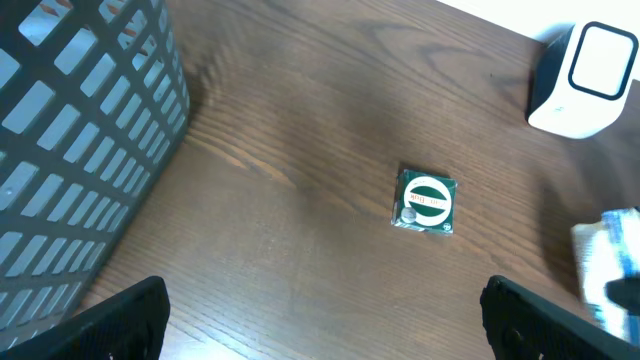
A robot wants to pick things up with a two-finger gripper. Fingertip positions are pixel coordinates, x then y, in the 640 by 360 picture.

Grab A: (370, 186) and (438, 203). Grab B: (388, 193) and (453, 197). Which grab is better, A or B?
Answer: B

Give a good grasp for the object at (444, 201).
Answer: [[408, 238], [419, 170]]

